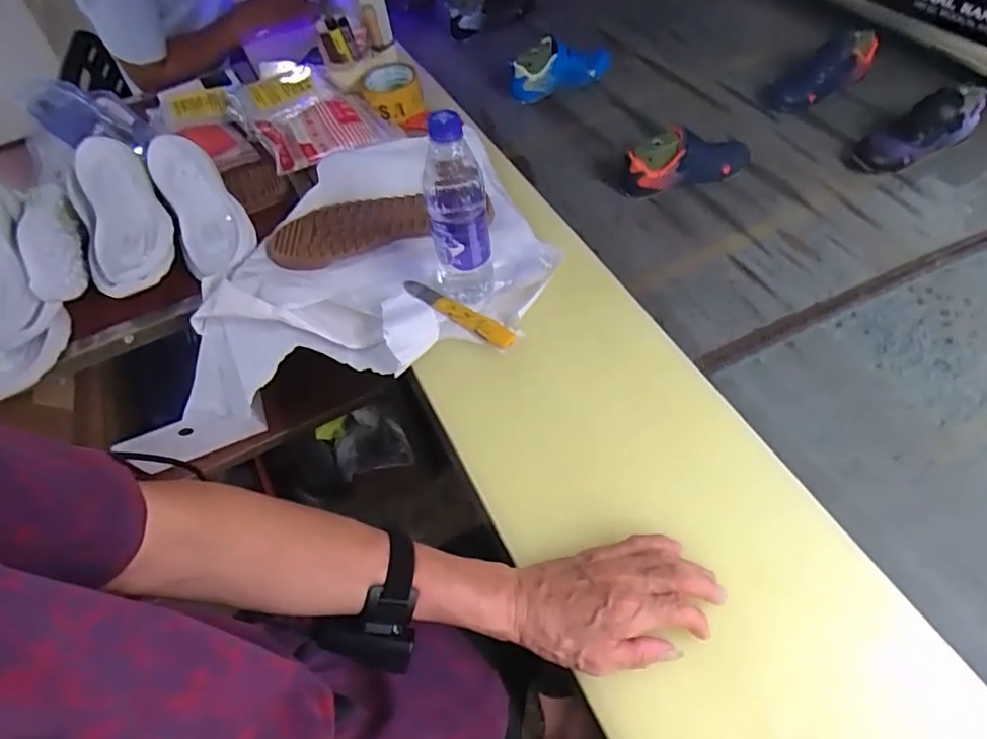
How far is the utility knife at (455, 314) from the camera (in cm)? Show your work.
Edge pixels: (408, 281), (512, 344)
Real size across the line of sight: about 14.1 cm
Size in the image = sqrt((512 - 408)^2 + (344 - 281)^2) = 122 px
Focal length: about 570 px
Depth = focal length * real size / size in the image = 570 * 14.1 / 122 = 65.9 cm
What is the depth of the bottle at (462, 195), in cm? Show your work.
Edge pixels: (441, 110), (476, 305)
Real size across the line of sight: about 20.3 cm
Size in the image = sqrt((476 - 441)^2 + (305 - 110)^2) = 198 px
Depth = focal length * real size / size in the image = 570 * 20.3 / 198 = 58.4 cm
